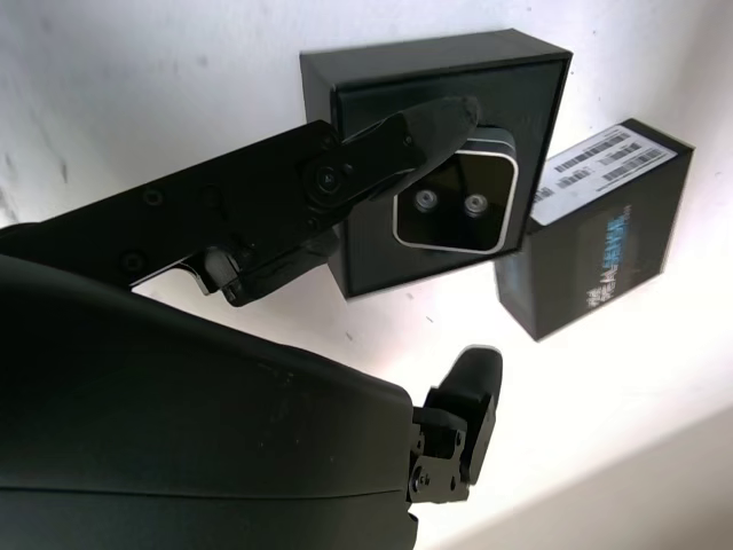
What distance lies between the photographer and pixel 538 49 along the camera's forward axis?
15.4 centimetres

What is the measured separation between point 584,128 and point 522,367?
0.654 ft

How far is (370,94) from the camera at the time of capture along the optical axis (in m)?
0.133

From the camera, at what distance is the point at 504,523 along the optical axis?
2.089 ft

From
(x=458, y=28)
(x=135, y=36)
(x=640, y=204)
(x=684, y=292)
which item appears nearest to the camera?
(x=135, y=36)

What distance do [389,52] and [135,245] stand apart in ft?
0.389

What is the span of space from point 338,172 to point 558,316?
204mm

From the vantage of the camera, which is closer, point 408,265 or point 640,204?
point 408,265

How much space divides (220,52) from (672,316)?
0.444 m

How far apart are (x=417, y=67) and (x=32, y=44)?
0.113 metres

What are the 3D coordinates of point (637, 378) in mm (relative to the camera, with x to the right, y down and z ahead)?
(285, 112, 488)

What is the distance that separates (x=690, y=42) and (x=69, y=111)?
27.5 centimetres

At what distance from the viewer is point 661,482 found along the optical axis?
731 millimetres

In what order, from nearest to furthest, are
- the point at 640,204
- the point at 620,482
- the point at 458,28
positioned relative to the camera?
the point at 458,28
the point at 640,204
the point at 620,482

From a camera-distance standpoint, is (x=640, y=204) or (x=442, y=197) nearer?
(x=442, y=197)

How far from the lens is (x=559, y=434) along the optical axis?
499mm

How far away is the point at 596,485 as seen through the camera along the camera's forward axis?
2.269ft

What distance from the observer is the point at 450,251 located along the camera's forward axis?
186mm

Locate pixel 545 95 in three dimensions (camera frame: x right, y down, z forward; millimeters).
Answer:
(60, -64, 160)

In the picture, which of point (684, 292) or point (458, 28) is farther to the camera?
point (684, 292)

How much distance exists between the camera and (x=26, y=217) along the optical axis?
6.17 inches

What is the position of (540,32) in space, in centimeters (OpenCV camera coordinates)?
(6.8, -10.2, 18.6)

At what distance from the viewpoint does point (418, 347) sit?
288mm
